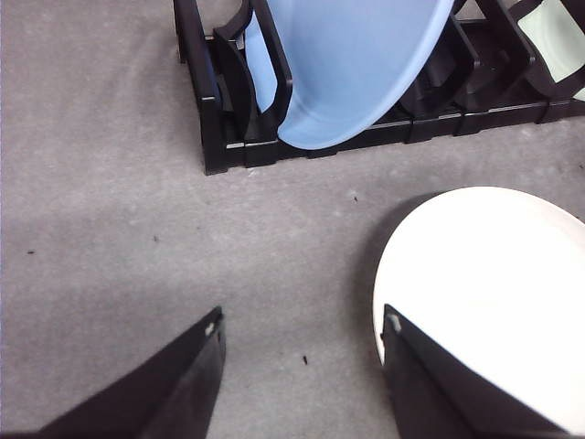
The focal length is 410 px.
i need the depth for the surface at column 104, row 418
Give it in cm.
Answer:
~7.1 cm.
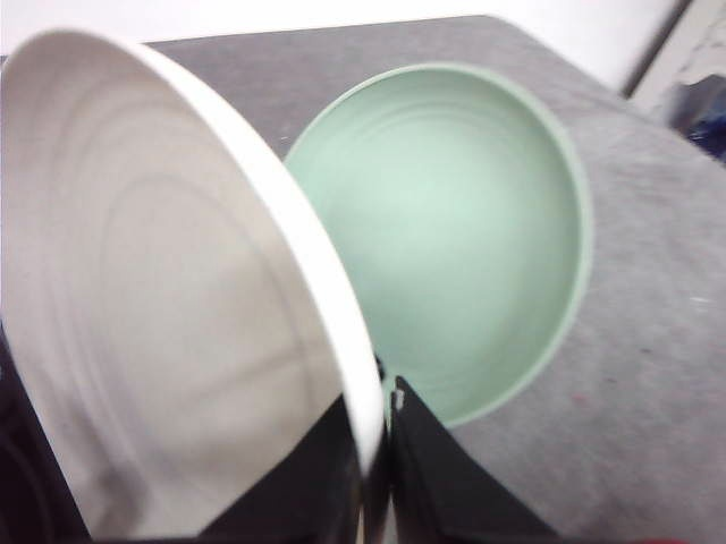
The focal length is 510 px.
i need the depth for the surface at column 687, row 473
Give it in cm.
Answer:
~35.1 cm.
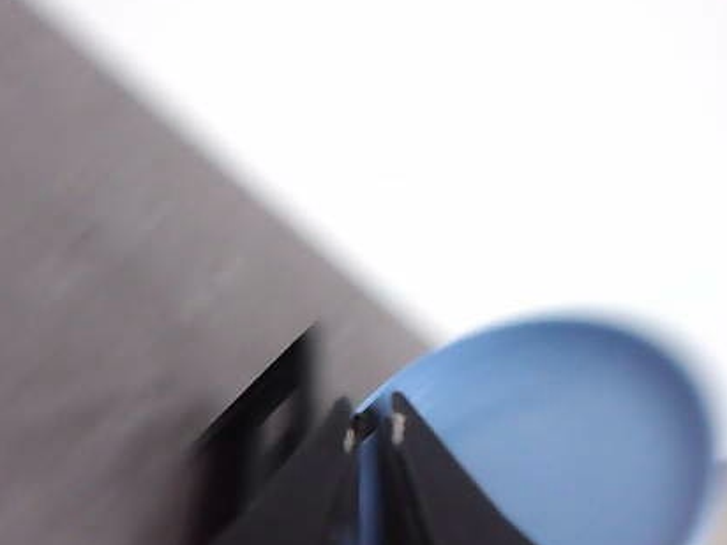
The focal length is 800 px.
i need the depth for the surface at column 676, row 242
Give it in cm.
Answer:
~71.8 cm.
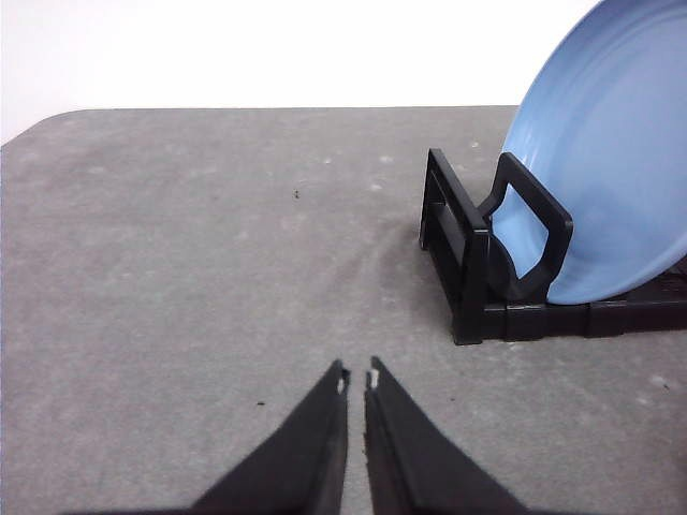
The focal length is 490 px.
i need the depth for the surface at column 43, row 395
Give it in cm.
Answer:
~26.2 cm.
